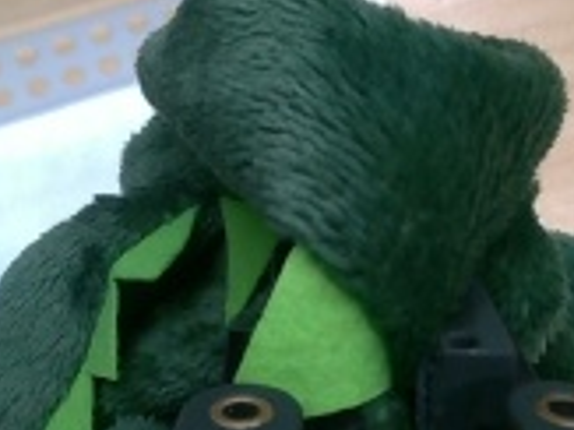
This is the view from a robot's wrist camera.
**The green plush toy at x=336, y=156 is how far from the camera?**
8.5 cm, roughly.

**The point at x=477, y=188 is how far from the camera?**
8.9 cm, roughly.

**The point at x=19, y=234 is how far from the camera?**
27.1 cm, roughly.

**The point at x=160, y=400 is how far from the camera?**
9.9 cm, roughly.

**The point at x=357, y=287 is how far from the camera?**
8.4 cm, roughly.

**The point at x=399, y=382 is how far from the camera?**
8.5 cm, roughly.

